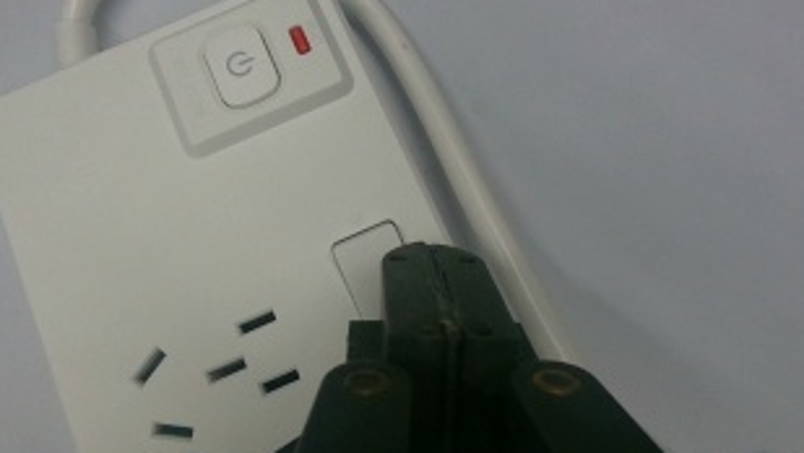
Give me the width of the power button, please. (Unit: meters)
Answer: 0.013
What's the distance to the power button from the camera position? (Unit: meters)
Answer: 0.120
